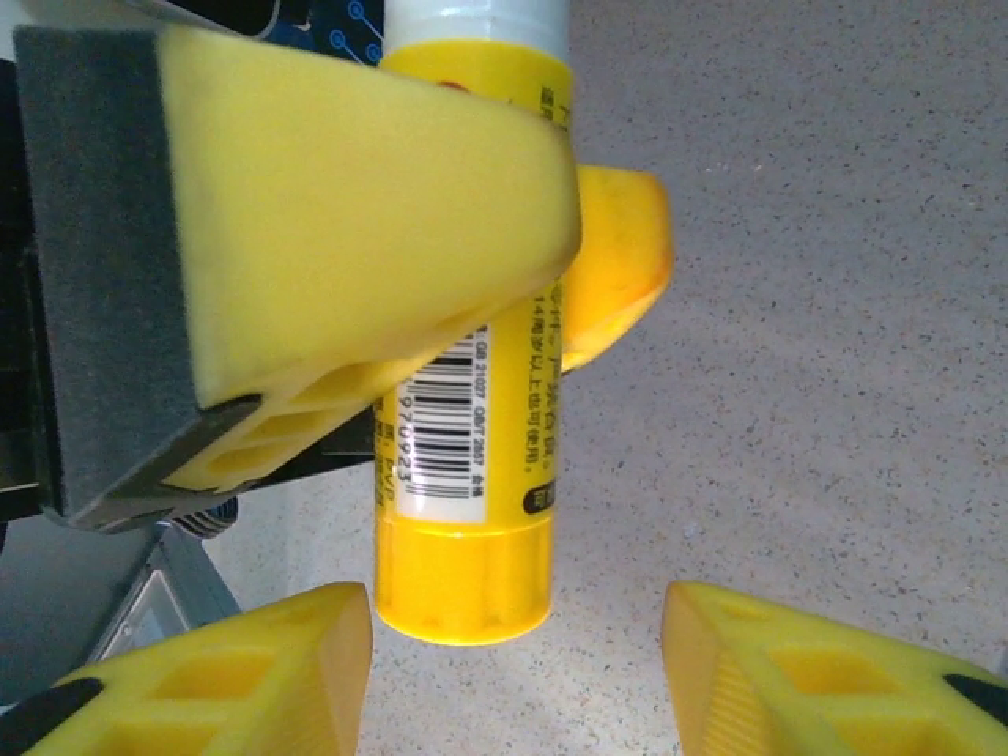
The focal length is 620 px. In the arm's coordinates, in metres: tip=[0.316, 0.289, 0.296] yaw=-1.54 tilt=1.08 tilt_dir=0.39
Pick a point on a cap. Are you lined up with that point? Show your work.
Cap: pixel (449, 586)
Spot straight below the gripper: (515, 613)
Offset right in the picture ≈ 0.005 m (measured parallel to the ground, though from here the point appears left of the landing spot)
Offset up in the picture ≈ 0.000 m
Picture right, in the arm's axes = (cos(yaw), sin(yaw)) = (cos(-1.54), sin(-1.54)) = (0.031, -1.000)
Picture up, in the arm's axes = (-sin(yaw), cos(yaw)) = (1.000, 0.031)
Move = offset right * picture right + offset up * picture up = 0.005 * (0.031, -1.000) + 0.000 * (1.000, 0.031) = (0.000, -0.005) m
Goal = tip + move = (0.316, 0.289) + (0.000, -0.005) = (0.316, 0.284) m
Distance to move = sqrt(0.000^2 + (-0.005)^2) = 0.005 m
Lined up (within 0.02 m)? 0.005 < 0.02, so yes
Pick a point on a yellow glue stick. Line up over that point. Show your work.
Yellow glue stick: pixel (466, 433)
Spot straight below the gripper: (515, 613)
Offset right in the picture ≈ 0.012 m (measured parallel to the ground, though from here the point appears left of the landing spot)
Offset up in the picture ≈ 0.016 m
Picture right, in the arm's axes = (cos(yaw), sin(yaw)) = (cos(-1.54), sin(-1.54)) = (0.031, -1.000)
Picture up, in the arm's axes = (-sin(yaw), cos(yaw)) = (1.000, 0.031)
Move = offset right * picture right + offset up * picture up = 0.012 * (0.031, -1.000) + 0.016 * (1.000, 0.031) = (0.016, -0.012) m
Goal = tip + move = (0.316, 0.289) + (0.016, -0.012) = (0.332, 0.277) m
Distance to move = sqrt(0.016^2 + (-0.012)^2) = 0.02000 m
Lined up to begin with (within 0.02 m)? 0.02000 >= 0.02, so no
